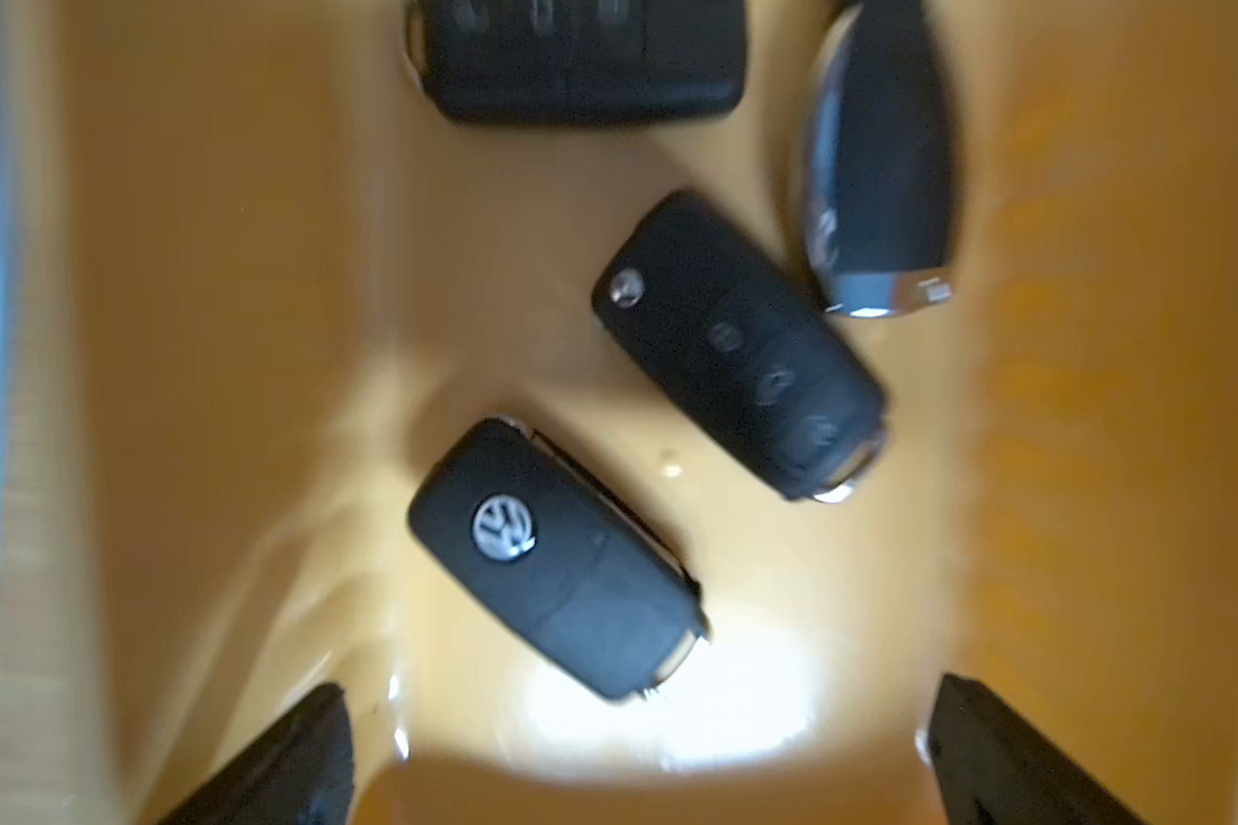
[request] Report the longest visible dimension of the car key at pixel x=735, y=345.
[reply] Around 7.2 centimeters, longest side.
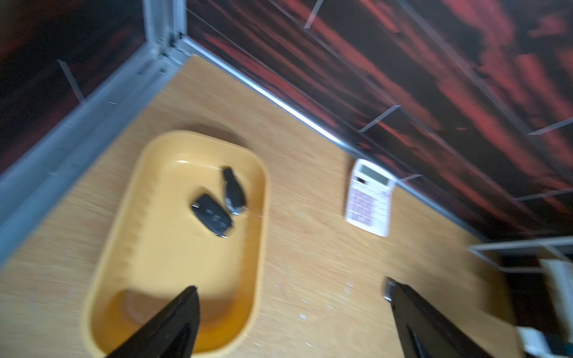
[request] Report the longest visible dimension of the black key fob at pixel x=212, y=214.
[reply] Around 6.6 centimeters, longest side.
